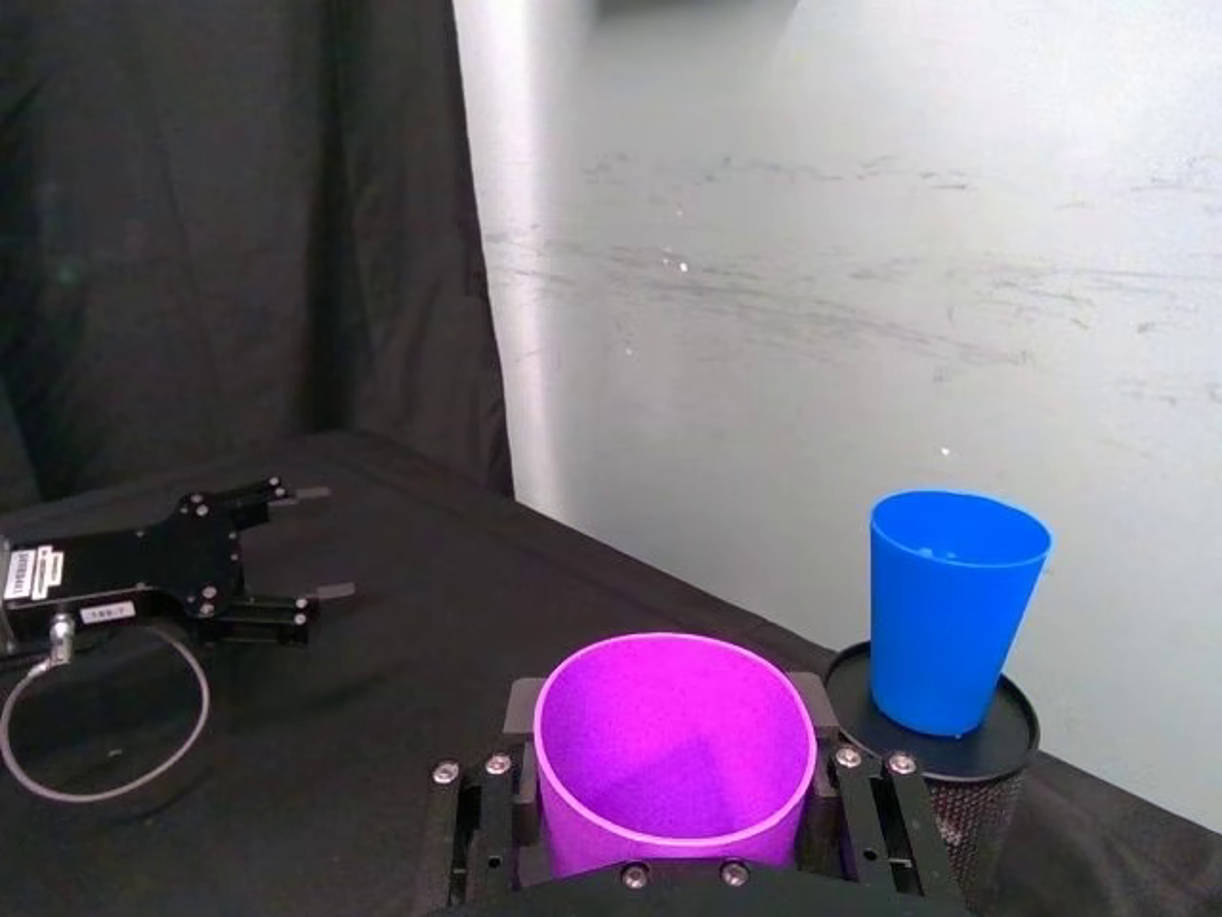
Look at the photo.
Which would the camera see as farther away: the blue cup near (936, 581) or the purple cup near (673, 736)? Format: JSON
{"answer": "blue cup"}
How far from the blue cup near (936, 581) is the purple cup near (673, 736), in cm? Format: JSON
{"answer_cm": 13.8}
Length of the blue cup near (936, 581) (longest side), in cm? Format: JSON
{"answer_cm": 9.5}
